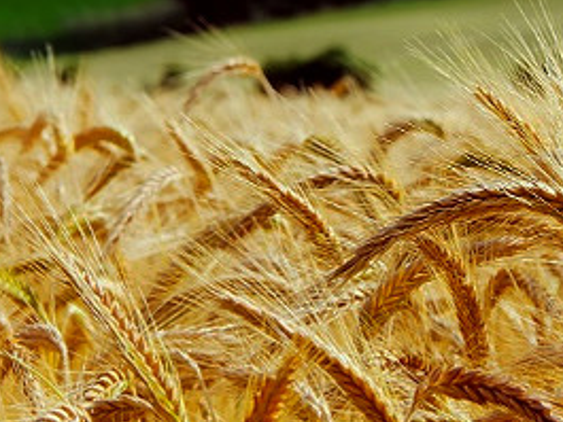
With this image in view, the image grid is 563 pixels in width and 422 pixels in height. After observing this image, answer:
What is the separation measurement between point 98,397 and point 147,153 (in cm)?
248

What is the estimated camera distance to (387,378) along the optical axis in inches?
86.5

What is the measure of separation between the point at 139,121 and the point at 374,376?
4.88 meters

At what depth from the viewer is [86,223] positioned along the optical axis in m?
3.31

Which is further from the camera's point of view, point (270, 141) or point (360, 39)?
point (360, 39)

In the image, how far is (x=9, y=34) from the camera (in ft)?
138

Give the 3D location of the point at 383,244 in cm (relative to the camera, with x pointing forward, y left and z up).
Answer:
(207, -12, -4)

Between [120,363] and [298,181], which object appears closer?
[120,363]

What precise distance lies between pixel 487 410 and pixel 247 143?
1.13 m

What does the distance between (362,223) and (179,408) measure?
3.47 feet

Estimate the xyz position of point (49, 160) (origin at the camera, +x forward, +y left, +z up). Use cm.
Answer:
(432, 58, 13)

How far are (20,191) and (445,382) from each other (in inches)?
85.2

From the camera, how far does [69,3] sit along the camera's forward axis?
44.3m

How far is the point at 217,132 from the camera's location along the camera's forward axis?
11.1ft

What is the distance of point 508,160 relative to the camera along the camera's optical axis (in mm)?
2292

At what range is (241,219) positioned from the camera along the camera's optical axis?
2859 mm

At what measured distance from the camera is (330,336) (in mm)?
2116

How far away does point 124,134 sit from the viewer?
14.1 ft

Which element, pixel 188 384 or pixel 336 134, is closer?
pixel 188 384

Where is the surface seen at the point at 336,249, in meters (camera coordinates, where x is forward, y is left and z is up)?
(2.63, -0.09, -0.06)

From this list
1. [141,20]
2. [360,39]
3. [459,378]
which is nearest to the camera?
[459,378]

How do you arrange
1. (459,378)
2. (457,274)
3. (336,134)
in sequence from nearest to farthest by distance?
1. (459,378)
2. (457,274)
3. (336,134)

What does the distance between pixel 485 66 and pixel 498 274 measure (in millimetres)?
356
